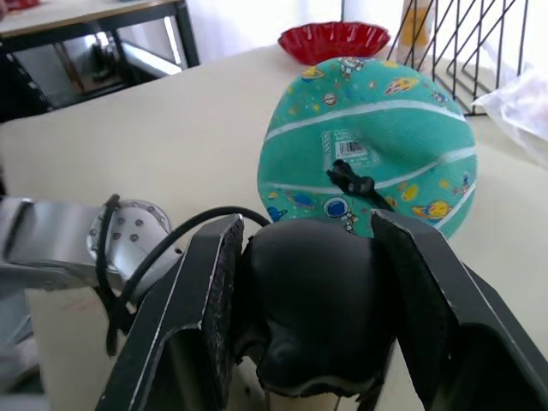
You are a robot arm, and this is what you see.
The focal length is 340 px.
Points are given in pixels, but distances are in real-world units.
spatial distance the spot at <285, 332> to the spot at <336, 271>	1.7 centimeters
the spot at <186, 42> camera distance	148.1 centimeters
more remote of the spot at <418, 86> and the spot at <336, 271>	the spot at <418, 86>
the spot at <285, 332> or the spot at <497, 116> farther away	the spot at <497, 116>
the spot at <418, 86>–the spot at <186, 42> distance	150.3 centimeters
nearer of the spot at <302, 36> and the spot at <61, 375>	the spot at <61, 375>
